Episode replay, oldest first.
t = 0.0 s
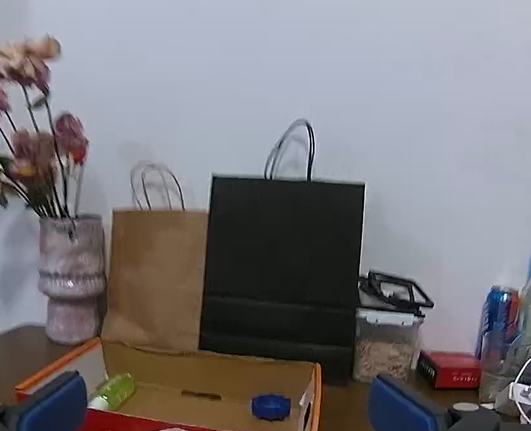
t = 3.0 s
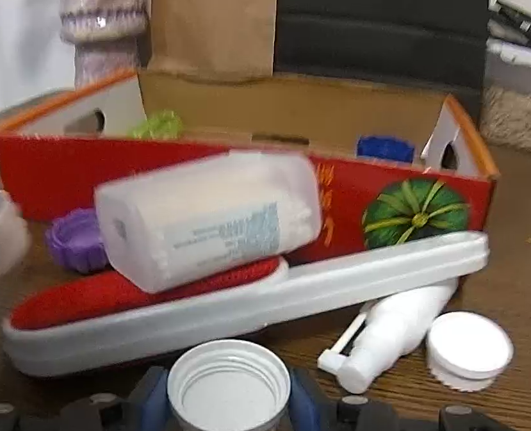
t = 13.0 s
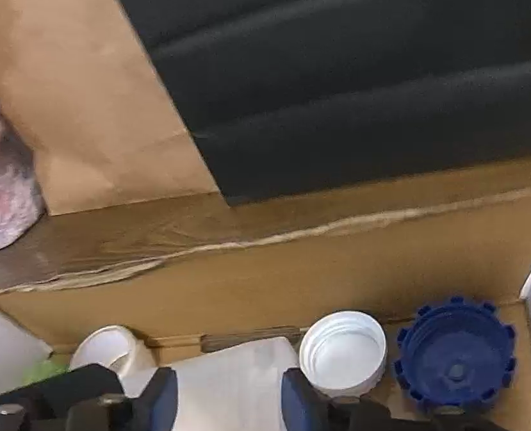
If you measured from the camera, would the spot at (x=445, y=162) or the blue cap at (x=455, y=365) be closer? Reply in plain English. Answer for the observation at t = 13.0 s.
The blue cap at (x=455, y=365), I think.
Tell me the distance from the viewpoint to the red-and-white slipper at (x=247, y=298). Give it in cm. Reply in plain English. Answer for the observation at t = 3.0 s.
Approximately 19.1 cm.
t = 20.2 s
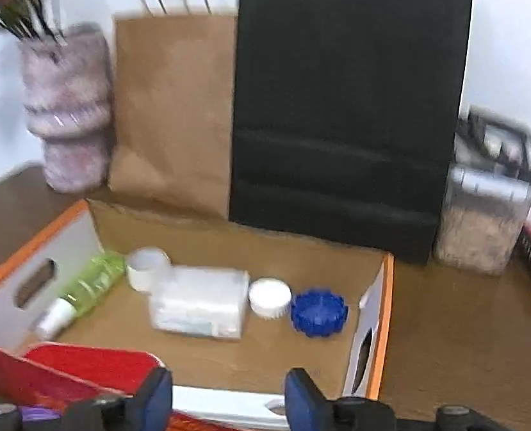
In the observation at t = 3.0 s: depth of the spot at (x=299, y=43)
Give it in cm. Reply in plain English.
The camera is 55.4 cm from the spot at (x=299, y=43).
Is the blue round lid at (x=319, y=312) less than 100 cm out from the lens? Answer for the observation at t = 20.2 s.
Yes.
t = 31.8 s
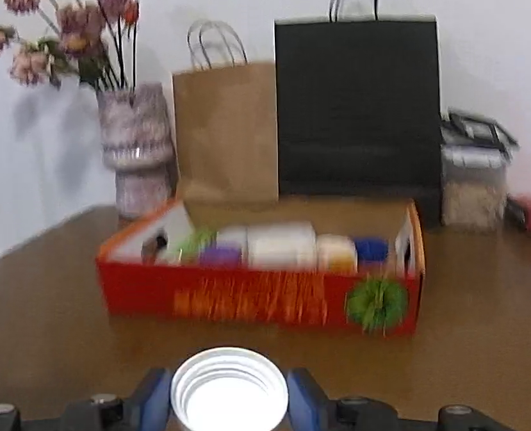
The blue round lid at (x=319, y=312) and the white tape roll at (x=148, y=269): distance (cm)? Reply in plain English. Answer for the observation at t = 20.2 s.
~17.8 cm
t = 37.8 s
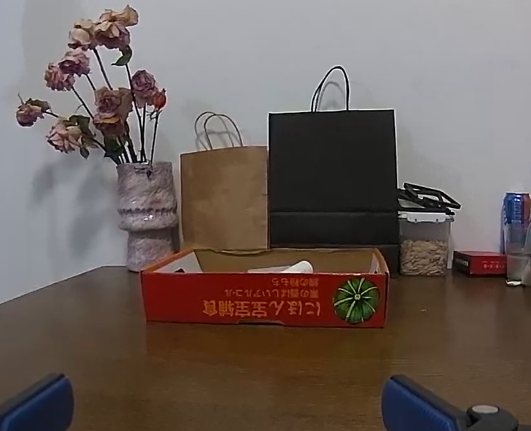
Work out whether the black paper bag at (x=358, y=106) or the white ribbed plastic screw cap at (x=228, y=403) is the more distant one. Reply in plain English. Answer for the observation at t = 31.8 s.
Farther: the black paper bag
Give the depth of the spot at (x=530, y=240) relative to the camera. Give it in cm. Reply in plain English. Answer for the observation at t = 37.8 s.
It's roughly 86.5 cm from the lens.
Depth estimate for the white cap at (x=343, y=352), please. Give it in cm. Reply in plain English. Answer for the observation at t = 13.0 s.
It's about 20.7 cm away.
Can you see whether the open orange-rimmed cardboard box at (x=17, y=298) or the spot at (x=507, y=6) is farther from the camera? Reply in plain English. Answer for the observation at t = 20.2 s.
The spot at (x=507, y=6) is more distant.
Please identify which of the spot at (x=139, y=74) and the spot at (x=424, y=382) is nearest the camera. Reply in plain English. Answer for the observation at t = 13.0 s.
The closer one is the spot at (x=424, y=382).
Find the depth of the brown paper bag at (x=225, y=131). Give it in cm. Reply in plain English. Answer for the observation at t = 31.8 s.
Its depth is about 81.4 cm.
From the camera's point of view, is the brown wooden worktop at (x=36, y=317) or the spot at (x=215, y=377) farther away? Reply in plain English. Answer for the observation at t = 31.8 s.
I think the brown wooden worktop at (x=36, y=317).
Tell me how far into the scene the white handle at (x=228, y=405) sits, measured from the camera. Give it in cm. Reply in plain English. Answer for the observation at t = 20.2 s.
The white handle at (x=228, y=405) sits about 32.9 cm away.
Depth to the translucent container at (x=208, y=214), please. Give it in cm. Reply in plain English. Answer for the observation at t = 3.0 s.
That's 18.7 cm.
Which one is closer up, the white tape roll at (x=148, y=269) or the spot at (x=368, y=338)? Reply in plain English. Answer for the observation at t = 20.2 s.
The spot at (x=368, y=338) is nearer.
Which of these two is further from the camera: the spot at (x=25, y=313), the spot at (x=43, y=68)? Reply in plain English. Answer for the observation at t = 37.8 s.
The spot at (x=43, y=68), I'd say.
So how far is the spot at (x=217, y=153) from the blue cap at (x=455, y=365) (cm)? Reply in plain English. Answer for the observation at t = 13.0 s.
Roughly 20.7 cm in a straight line.
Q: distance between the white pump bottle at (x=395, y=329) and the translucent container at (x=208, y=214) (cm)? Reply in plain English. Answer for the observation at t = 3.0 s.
Best guess: 9.4 cm.
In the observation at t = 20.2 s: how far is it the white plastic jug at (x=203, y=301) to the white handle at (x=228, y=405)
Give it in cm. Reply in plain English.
They're about 11.0 cm apart.
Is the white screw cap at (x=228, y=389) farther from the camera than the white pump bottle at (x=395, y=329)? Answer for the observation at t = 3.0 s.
No.
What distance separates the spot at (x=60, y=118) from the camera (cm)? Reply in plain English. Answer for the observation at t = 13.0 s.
Roughly 37.6 cm from the viewpoint.
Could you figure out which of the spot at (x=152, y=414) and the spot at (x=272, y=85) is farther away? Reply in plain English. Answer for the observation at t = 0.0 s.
I think the spot at (x=272, y=85).
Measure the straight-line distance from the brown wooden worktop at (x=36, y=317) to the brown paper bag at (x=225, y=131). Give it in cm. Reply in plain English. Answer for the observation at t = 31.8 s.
Just about 45.5 cm.
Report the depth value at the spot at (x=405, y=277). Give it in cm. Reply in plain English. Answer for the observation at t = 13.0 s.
Close to 20.5 cm.
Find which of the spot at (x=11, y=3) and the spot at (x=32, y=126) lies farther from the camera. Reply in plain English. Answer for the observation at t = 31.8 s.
The spot at (x=32, y=126) is deeper.
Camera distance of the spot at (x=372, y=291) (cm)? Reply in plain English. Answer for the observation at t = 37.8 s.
Its depth is about 57.7 cm.
